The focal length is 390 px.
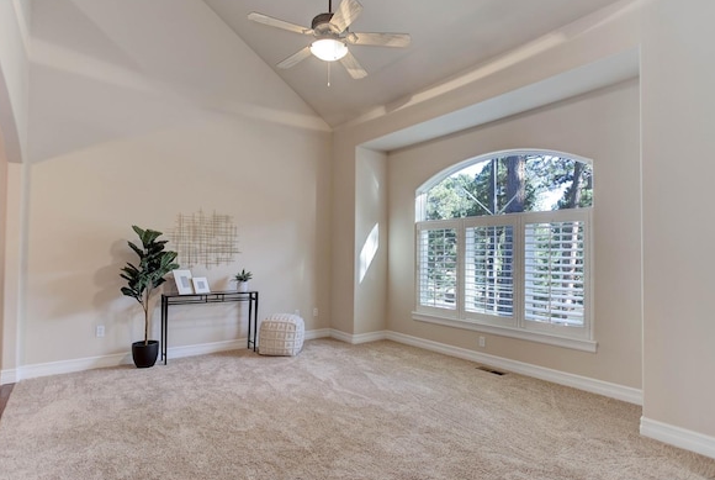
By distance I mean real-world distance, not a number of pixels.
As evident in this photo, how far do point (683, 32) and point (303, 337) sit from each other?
16.1 ft

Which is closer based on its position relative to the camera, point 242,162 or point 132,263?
point 132,263

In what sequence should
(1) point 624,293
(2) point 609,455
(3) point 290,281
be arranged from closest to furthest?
(2) point 609,455 < (1) point 624,293 < (3) point 290,281

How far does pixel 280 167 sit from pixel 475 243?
9.90 feet

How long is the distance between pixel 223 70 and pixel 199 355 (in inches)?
150

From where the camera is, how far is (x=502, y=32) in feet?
12.4

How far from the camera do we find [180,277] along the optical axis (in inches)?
192

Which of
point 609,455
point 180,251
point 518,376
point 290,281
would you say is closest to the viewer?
point 609,455

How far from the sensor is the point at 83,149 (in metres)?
4.48

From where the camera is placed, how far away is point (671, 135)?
2.76 metres

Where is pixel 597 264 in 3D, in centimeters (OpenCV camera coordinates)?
(231, 24, 374)

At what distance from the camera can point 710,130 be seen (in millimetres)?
2581

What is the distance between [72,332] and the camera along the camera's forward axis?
4.35 meters

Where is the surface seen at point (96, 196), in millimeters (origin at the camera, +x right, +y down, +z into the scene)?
(-2959, -488, 4529)

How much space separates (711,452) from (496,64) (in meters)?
3.61

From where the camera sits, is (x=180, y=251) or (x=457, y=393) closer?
(x=457, y=393)

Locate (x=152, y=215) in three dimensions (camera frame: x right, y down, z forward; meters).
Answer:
(-2.50, -0.30, 4.85)

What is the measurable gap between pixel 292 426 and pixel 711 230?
322 cm

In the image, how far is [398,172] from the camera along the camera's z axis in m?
6.05

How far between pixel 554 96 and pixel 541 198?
104cm

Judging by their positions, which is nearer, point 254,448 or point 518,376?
point 254,448

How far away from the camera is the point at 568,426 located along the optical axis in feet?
9.74

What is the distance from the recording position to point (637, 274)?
11.4 ft
